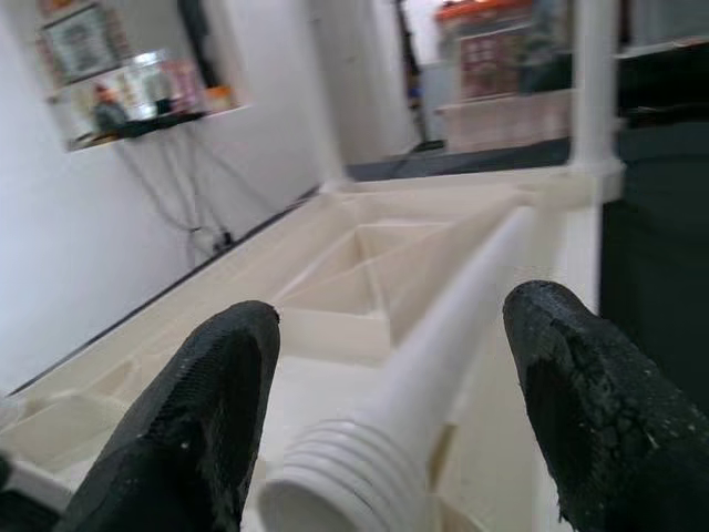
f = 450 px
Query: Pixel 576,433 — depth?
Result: 6.9 centimetres
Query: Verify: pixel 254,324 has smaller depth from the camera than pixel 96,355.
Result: yep
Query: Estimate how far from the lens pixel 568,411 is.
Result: 7.1 centimetres
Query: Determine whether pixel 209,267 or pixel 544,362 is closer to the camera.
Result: pixel 544,362
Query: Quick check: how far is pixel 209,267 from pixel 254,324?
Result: 37.3 centimetres
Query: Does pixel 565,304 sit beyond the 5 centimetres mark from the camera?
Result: yep
